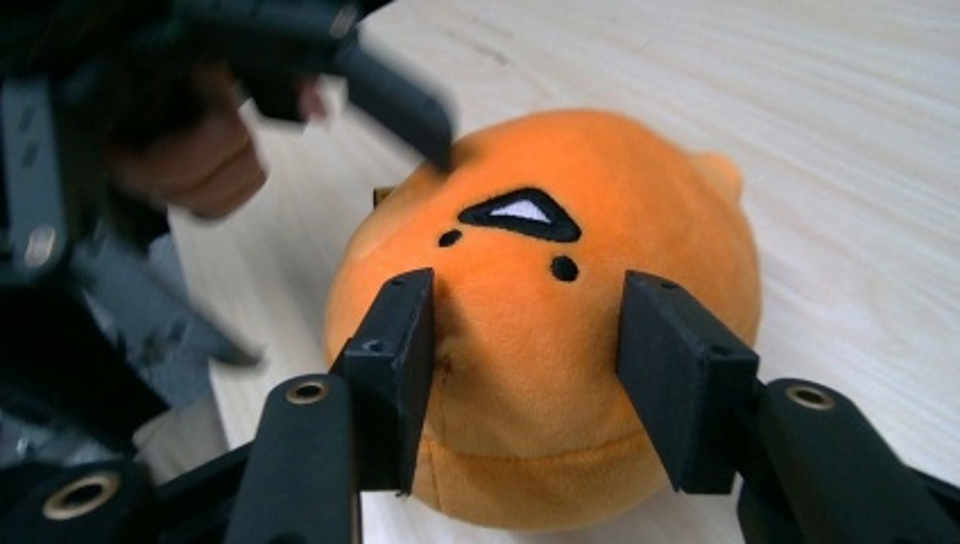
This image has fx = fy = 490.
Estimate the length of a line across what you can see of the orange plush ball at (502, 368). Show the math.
True size ≈ 12.4 cm
Opposite edges: (421, 499), (650, 132)
Size in pixels = √((650 - 421)² + (499 - 132)²) = 433 px
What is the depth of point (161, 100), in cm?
15.6
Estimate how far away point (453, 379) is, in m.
0.099
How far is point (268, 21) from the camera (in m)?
0.130
